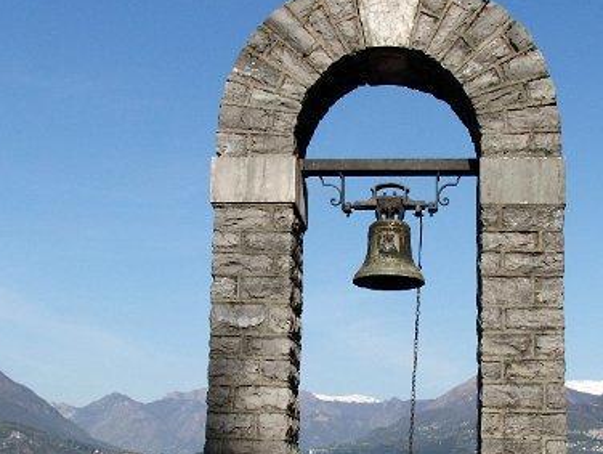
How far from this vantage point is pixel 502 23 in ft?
24.1

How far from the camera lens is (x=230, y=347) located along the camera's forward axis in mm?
7186

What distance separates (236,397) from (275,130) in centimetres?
191

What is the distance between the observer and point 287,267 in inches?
284

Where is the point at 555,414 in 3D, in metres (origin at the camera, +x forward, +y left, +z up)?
(6.73, -1.70, -1.26)

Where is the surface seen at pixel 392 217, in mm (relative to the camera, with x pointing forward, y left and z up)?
(7739, -684, 73)

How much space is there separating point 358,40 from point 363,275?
1.71 metres

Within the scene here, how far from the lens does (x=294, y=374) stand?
7.36m

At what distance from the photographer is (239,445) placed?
701cm

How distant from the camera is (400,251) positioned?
771 cm

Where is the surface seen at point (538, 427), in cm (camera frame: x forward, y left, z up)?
(674, -159, -134)

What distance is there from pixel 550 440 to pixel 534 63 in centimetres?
264

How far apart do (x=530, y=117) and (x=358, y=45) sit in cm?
133

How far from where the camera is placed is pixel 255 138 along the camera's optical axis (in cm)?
744

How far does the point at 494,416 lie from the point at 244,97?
9.42 ft

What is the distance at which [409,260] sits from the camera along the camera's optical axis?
772 cm

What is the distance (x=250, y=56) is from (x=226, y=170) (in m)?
0.84

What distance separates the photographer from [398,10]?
7.51 metres
